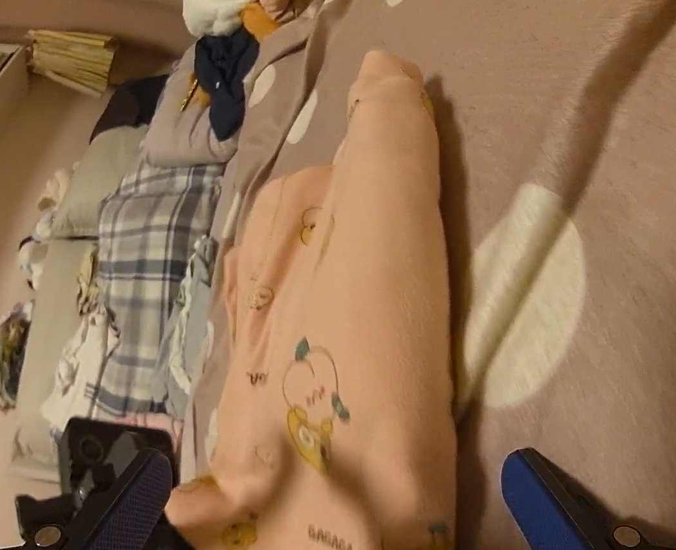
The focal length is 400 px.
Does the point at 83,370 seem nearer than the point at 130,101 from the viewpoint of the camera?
Yes

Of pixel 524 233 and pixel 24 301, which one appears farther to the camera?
pixel 24 301

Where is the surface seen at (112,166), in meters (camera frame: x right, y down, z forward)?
(-0.664, -0.348, 1.023)

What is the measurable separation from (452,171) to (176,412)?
59.1 centimetres

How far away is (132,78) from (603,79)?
1.754m

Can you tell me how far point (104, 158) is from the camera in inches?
41.05

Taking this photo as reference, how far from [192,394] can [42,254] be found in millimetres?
910

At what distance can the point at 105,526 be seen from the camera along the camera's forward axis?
0.203 feet

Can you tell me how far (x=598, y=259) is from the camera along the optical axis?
82mm

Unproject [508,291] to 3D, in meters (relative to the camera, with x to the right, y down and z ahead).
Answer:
(0.048, 0.003, 0.104)

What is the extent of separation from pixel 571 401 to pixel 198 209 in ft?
2.622

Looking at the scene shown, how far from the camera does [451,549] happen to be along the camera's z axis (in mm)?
86

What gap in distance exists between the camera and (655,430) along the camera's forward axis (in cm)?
5.6

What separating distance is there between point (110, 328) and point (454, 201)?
74.2 cm

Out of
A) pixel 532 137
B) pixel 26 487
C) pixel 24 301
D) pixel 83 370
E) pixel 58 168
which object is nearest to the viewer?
pixel 532 137

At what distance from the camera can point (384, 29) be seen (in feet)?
0.868

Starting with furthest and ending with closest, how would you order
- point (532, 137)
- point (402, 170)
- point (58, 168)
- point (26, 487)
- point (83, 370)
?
point (58, 168) > point (26, 487) > point (83, 370) > point (402, 170) > point (532, 137)

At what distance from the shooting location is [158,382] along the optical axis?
25.24 inches

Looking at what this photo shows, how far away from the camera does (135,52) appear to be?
1238 mm

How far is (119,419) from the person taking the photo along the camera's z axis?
2.089ft

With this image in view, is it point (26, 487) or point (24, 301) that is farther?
point (24, 301)

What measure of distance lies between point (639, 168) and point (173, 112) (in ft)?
3.000

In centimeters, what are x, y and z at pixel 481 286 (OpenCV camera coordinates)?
(4.3, 0.3, 11.4)
